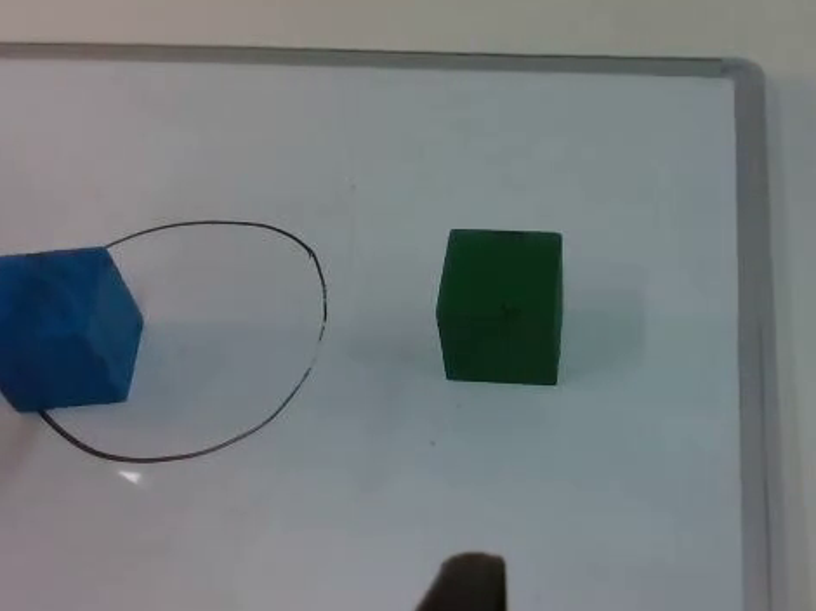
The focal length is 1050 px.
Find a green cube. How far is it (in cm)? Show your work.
Position in the image: (502, 276)
Endpoints: (497, 381), (501, 232)
Size in pixels = √((501 − 497)² + (381 − 232)²) = 149 px
Real size ≈ 6.5 cm
Distance from the camera = focal length × real size ÷ size in pixels = 1050 × 6.5 ÷ 149 = 45.8 cm
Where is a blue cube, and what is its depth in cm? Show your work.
Position in the image: (70, 316)
Endpoints: (71, 250), (71, 405)
Size in pixels = 405 − 250 = 155 px
Real size ≈ 6.6 cm
Distance from the camera = focal length × real size ÷ size in pixels = 1050 × 6.6 ÷ 155 = 44.7 cm
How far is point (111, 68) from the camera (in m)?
0.631
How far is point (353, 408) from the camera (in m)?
0.461
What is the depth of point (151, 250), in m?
0.530
